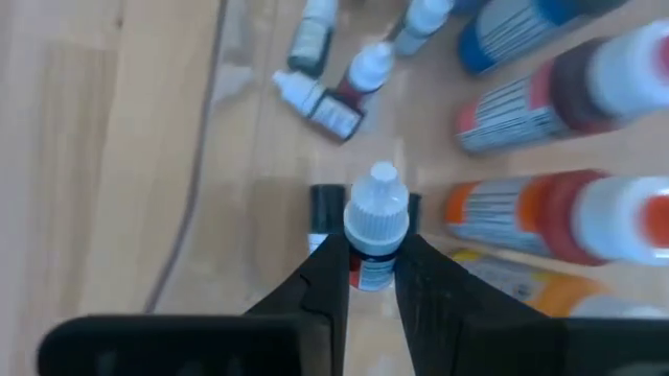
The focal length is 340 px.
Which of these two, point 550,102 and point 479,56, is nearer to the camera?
point 550,102

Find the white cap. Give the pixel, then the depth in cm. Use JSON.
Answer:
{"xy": [376, 204], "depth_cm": 8.6}

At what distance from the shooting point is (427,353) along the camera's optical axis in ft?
0.22

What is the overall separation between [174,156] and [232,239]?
5.0cm

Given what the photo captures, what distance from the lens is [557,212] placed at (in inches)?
4.58

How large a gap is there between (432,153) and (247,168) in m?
0.10

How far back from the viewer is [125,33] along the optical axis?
16.4 centimetres

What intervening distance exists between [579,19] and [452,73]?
67mm

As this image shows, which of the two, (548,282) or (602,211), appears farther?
(548,282)

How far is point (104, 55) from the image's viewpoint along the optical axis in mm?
162

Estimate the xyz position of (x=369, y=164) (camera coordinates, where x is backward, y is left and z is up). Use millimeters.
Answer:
(-184, -19, 12)

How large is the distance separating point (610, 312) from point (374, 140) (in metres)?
0.12

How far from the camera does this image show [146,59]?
166 mm

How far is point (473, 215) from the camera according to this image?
162 mm

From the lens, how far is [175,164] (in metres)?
0.17

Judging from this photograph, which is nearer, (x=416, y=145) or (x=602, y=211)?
(x=602, y=211)

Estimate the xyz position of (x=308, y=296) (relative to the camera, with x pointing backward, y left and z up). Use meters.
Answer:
(-0.061, 0.005, -0.020)

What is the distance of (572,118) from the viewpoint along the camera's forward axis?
125mm
